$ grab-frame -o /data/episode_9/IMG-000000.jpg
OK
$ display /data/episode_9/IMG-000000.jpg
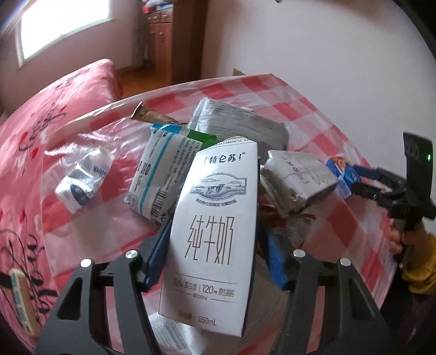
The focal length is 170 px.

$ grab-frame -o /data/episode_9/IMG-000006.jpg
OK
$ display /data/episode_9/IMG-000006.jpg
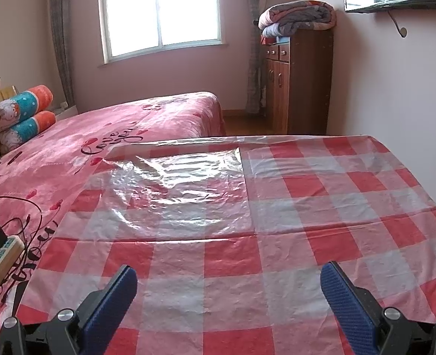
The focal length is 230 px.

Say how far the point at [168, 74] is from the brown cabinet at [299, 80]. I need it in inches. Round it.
Approx. 63in.
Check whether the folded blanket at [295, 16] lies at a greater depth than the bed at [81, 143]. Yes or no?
Yes.
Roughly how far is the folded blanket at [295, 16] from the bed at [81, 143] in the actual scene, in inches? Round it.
Approx. 54in.
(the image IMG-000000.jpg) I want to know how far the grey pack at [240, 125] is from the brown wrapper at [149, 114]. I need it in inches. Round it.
Approx. 5in.
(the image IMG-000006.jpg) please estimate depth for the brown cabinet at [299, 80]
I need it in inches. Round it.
Approx. 54in.
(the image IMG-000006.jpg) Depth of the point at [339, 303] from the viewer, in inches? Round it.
Approx. 3in.
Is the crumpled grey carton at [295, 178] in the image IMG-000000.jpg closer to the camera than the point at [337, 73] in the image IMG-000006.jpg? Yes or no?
Yes.
